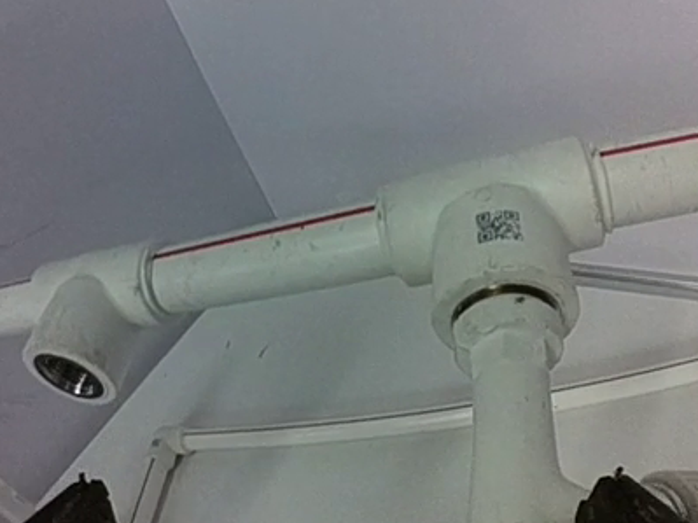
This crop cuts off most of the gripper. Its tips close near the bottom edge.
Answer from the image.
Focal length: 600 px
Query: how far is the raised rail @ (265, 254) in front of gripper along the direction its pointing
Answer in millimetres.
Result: 106 mm
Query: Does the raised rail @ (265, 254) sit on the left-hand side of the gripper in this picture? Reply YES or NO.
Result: YES
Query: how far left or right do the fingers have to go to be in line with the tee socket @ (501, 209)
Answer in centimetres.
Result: 3.8 cm right
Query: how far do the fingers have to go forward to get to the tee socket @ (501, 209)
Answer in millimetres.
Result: 77 mm
